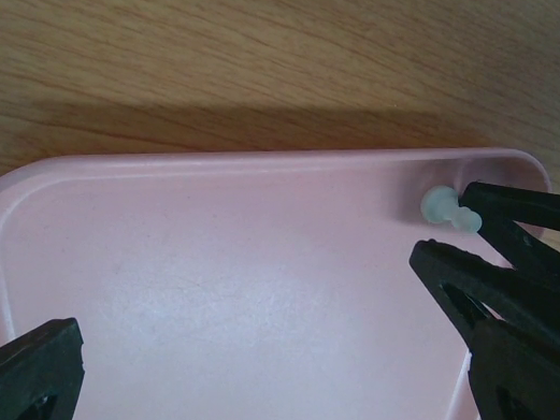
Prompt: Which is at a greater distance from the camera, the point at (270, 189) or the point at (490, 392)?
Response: the point at (270, 189)

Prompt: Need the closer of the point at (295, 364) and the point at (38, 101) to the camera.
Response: the point at (38, 101)

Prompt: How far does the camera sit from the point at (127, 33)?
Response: roughly 11.6 cm

